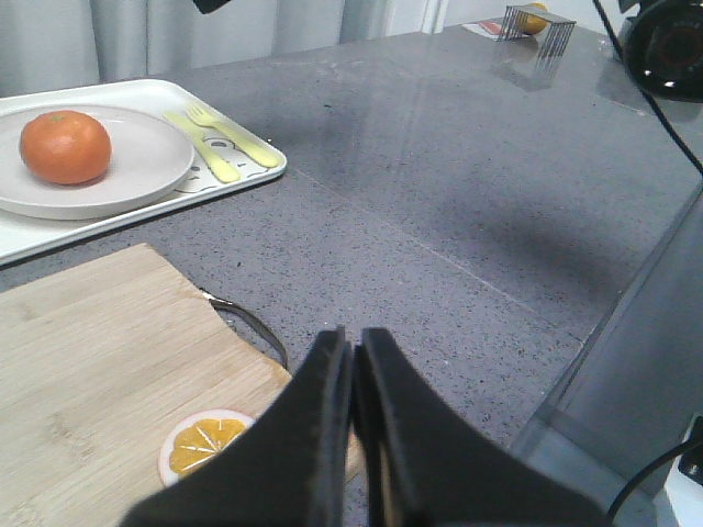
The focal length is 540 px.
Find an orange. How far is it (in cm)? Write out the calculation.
Pixel: (65, 146)
Endpoints: (65, 110), (65, 184)
Span in pixels = 184 - 110 = 74 px
True span ≈ 6.5 cm
Distance from the camera = focal length · true span / span in pixels = 540 · 6.5 / 74 = 47.4 cm
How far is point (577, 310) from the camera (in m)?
0.470
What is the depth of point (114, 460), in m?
0.279
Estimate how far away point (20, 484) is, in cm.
26.1
